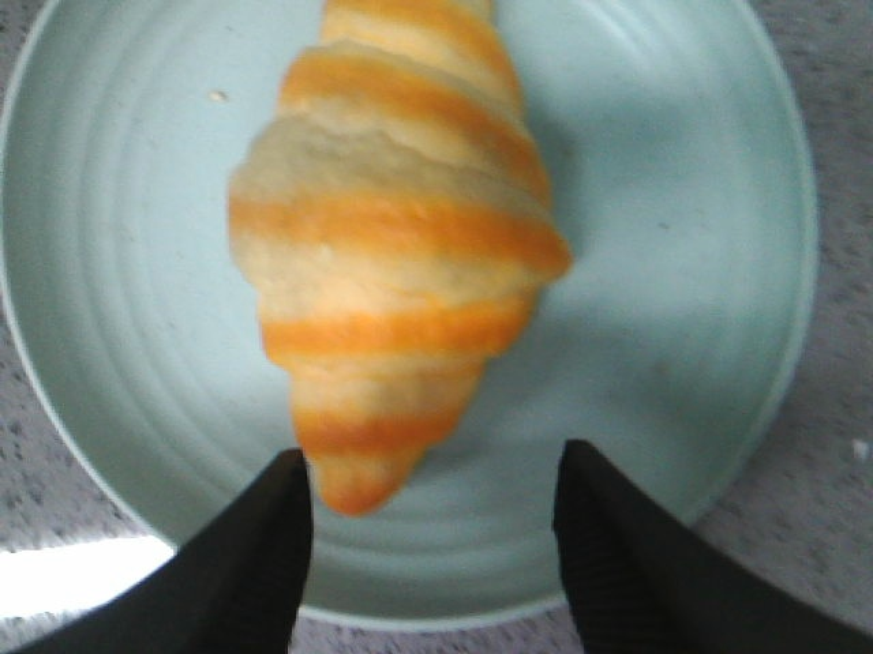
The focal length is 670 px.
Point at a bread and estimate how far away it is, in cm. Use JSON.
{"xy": [397, 260], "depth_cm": 14.2}
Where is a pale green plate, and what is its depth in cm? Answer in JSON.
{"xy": [682, 273], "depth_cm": 19.1}
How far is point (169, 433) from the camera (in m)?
0.174
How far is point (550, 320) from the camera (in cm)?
18.9
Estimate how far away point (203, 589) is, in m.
0.073
